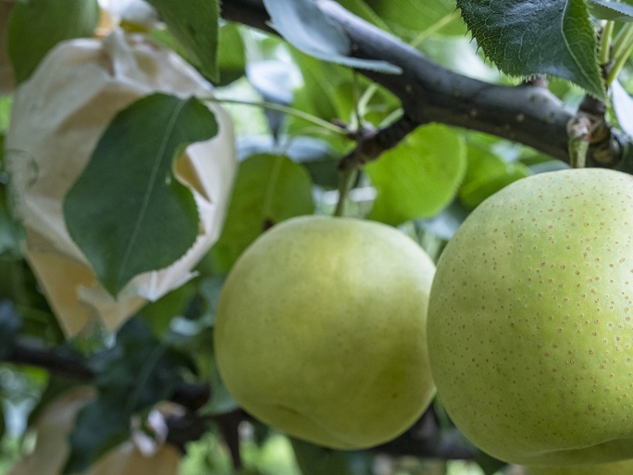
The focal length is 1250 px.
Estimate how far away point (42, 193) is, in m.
0.506
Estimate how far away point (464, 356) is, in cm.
38.5
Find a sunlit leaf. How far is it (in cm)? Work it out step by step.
Position in the image: (262, 202)
Edge pixels: (217, 256), (295, 163)
Size in the image = sqrt((295 - 217)**2 + (256 - 163)**2) = 121 px
True size ~ 5.6 cm
Depth = focal length * true size / size in the image = 1250 * 5.6 / 121 = 57.9 cm
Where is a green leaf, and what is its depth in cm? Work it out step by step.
Position in the image: (138, 190)
Edge pixels: (103, 286), (171, 95)
Size in the image = sqrt((171 - 103)**2 + (286 - 95)**2) = 203 px
True size ~ 7.4 cm
Depth = focal length * true size / size in the image = 1250 * 7.4 / 203 = 45.6 cm
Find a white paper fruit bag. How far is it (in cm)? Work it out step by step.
Position in the image: (68, 147)
Edge pixels: (95, 325), (115, 31)
Size in the image = sqrt((115 - 95)**2 + (325 - 31)**2) = 295 px
True size ~ 12.1 cm
Depth = focal length * true size / size in the image = 1250 * 12.1 / 295 = 51.3 cm
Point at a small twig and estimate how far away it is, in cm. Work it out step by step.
Position in the image: (377, 143)
Edge pixels: (337, 168), (413, 119)
Size in the image = sqrt((413 - 337)**2 + (168 - 119)**2) = 90 px
True size ~ 3.5 cm
Depth = focal length * true size / size in the image = 1250 * 3.5 / 90 = 48.6 cm
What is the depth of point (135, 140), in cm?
46.7
